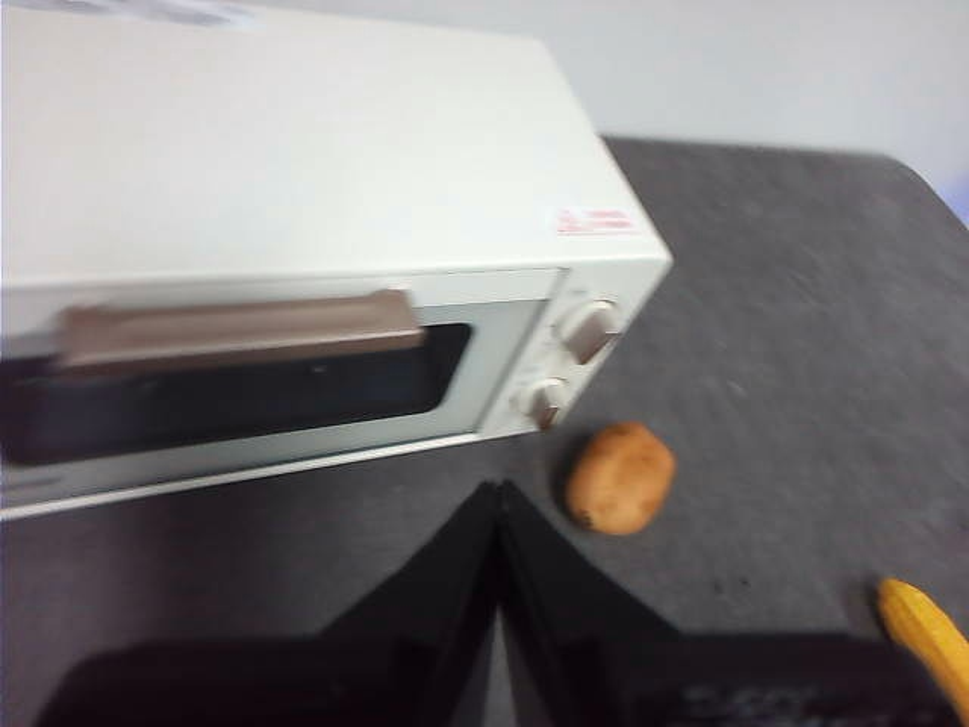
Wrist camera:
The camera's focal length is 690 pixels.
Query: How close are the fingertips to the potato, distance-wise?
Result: About 35.0 cm.
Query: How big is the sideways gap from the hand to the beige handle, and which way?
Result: Around 11.9 cm to the left.
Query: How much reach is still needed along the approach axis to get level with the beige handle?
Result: Around 15.1 cm forward.
